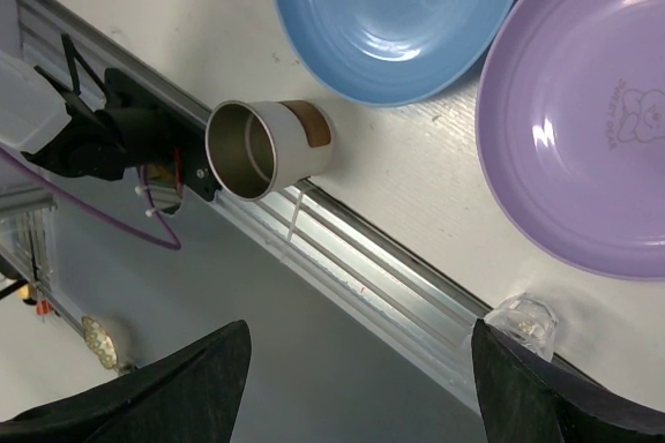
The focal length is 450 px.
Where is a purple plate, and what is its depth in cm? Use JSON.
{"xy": [605, 104], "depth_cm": 28.0}
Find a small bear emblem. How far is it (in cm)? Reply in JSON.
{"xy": [655, 112], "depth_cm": 26.8}
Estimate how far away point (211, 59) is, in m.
0.447
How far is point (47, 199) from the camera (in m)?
0.742
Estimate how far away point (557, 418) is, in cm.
7.8
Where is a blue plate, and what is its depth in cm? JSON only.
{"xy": [382, 52], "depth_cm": 34.4}
